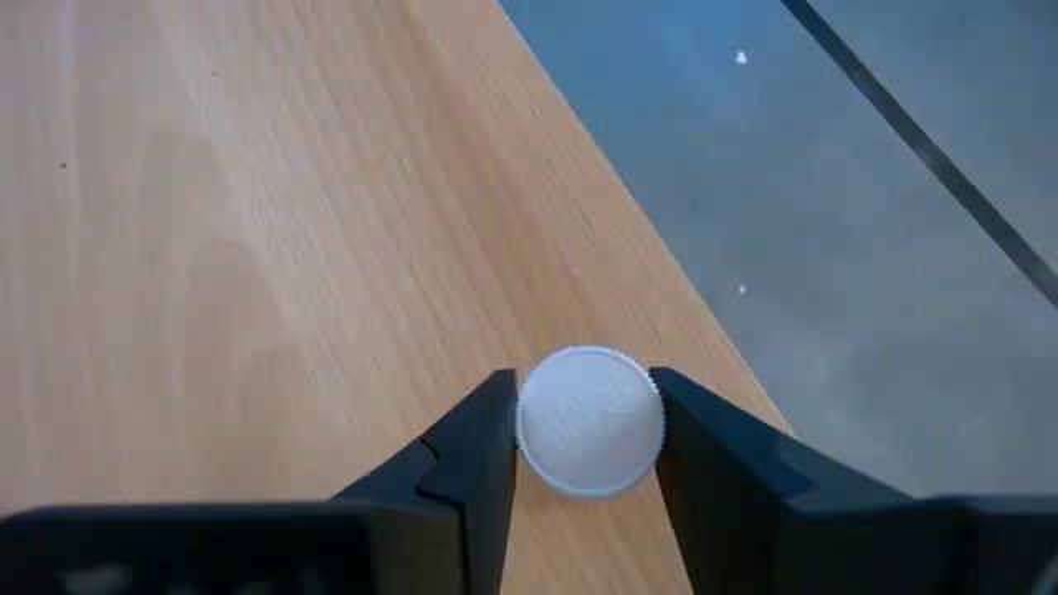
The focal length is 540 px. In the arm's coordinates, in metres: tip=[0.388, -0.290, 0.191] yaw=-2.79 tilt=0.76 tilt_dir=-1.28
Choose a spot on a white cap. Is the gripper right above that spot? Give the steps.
White cap: at (589, 420)
Spot straight below the gripper: (590, 389)
Offset right in the image ≈ -0.003 m
Offset up in the image ≈ -0.008 m
Image right, in the arm's axes = (cos(yaw), sin(yaw)) = (cos(-2.79), sin(-2.79)) = (-0.939, -0.344)
Image up, in the arm's axes = (-sin(yaw), cos(yaw)) = (0.344, -0.939)
Move = offset right × image right + offset up × image up = -0.003 × (-0.939, -0.344) + (-0.008) × (0.344, -0.939) = (0.000, 0.009) m
New position = tip + move = (0.388, -0.290) + (0.000, 0.009) = (0.388, -0.281) m
Length of the move = √(0.000² + 0.009²) = 0.009 m
Lined up (within 0.02 m)? 0.009 < 0.02, so yes
